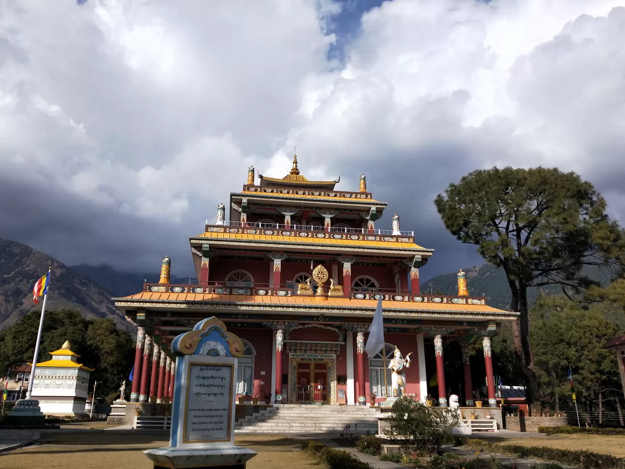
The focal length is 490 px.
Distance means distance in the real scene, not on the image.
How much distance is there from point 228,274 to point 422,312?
11.8 meters

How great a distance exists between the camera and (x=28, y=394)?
25928 millimetres

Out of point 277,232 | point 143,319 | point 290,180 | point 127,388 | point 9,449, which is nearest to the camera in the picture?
point 9,449

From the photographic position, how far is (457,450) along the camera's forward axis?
14.8m

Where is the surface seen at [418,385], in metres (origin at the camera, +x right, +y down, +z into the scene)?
(5.95, 8.55, 27.60)

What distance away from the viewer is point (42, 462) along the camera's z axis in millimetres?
11265

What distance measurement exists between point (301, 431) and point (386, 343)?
27.7 feet

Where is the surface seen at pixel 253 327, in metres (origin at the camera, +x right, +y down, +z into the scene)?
(-3.27, 5.13, 26.86)

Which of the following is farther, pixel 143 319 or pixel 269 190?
pixel 269 190

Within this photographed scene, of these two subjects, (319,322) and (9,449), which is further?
(319,322)

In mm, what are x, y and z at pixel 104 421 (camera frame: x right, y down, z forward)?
(-14594, 13108, 33978)

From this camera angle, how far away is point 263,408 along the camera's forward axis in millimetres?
23091

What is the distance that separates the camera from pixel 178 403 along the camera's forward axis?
291 inches

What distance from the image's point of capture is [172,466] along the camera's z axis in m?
6.75

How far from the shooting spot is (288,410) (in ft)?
75.1

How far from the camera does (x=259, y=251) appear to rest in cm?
2915

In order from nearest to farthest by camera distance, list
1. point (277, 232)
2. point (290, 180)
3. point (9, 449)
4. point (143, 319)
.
point (9, 449), point (143, 319), point (277, 232), point (290, 180)

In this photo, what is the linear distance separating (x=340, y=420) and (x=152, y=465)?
40.9ft

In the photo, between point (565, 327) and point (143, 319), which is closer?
point (143, 319)

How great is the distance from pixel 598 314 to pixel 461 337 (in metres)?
17.6

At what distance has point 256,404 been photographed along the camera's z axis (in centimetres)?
2303

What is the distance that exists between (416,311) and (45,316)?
39.7m

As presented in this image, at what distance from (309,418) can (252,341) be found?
6.44 metres
